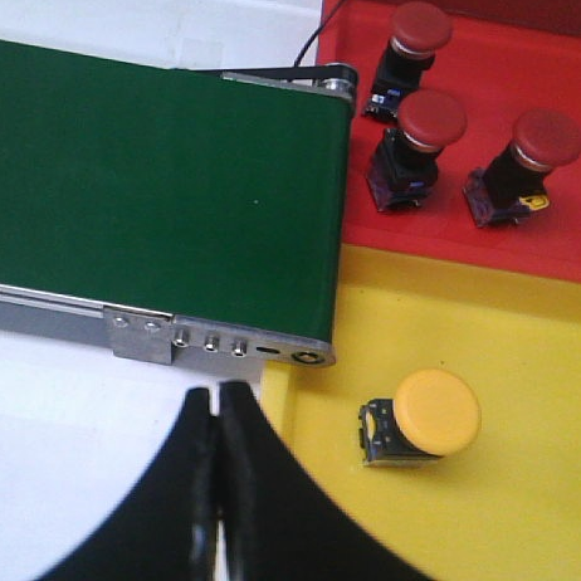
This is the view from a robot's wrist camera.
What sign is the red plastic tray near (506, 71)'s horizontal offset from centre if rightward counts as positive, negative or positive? Positive
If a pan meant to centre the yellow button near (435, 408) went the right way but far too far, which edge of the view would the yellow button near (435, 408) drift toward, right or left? Left
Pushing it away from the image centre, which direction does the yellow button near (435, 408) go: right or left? Right
